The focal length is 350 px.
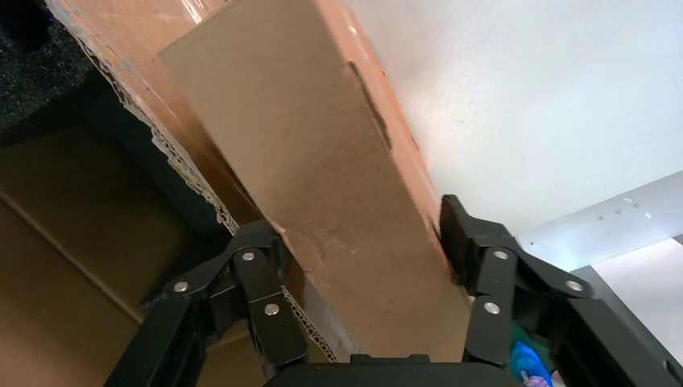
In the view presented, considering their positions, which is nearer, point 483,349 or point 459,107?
point 483,349

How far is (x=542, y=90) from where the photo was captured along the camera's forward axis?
14.11 inches

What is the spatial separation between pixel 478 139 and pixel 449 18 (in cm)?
13.1

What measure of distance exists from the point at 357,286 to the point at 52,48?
321 mm

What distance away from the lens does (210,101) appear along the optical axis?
109 mm

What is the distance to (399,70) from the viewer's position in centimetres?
35.7

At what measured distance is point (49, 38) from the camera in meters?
0.279

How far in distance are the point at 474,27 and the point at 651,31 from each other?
16.2cm

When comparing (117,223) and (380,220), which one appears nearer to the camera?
(380,220)

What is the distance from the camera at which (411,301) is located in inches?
5.41

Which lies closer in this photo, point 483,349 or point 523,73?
point 483,349

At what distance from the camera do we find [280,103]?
108 millimetres

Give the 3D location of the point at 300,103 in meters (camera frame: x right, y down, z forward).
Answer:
(-0.013, -0.029, 0.108)

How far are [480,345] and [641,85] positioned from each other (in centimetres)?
40.8

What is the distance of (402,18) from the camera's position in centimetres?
33.1

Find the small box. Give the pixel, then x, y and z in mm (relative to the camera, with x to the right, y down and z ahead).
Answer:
(322, 137), at (-6, -19, 112)

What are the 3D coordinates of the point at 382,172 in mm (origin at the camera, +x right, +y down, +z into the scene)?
(13, -8, 116)

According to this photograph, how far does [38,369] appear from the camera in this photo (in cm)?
31.7
